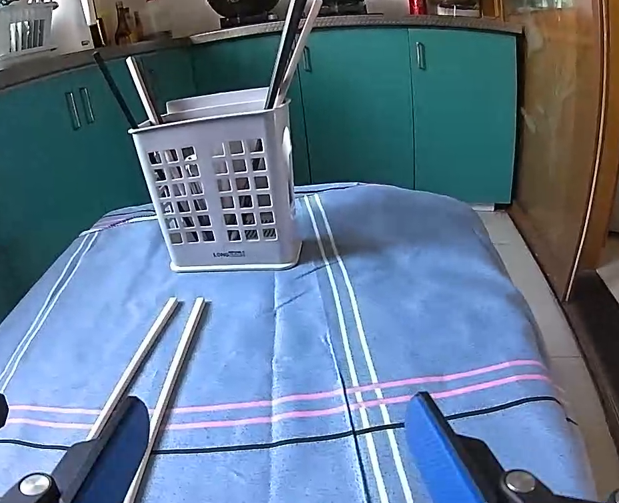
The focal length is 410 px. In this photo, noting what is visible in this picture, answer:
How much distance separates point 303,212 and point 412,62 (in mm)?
1162

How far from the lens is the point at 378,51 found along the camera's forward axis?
136.9cm

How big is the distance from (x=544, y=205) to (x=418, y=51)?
69.9 cm

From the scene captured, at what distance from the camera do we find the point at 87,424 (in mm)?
242

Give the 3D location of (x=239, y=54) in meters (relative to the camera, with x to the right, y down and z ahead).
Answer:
(-0.253, -0.764, 1.439)

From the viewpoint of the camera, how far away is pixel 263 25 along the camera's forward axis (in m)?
1.355

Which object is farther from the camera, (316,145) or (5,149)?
(316,145)

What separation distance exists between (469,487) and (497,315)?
274 millimetres

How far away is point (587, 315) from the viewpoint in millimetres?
995

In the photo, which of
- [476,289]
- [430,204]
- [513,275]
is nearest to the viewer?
[476,289]

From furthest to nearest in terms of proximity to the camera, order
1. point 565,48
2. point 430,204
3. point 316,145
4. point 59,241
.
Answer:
point 316,145 > point 565,48 > point 59,241 > point 430,204

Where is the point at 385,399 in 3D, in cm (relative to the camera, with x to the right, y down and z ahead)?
(5.0, 9.5, 25.2)

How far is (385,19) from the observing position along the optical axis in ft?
4.252

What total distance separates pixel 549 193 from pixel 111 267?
1293 millimetres

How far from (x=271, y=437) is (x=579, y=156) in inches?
44.38

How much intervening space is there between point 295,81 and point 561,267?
1.132 metres

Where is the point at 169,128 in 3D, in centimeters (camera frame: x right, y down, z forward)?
(-12.0, -11.0, 33.6)

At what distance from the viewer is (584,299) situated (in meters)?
1.054

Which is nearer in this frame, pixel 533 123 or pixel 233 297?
pixel 233 297

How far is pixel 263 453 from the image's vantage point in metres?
0.222

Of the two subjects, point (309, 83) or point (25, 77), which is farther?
point (309, 83)

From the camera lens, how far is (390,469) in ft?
0.672

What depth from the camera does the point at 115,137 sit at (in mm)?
1031
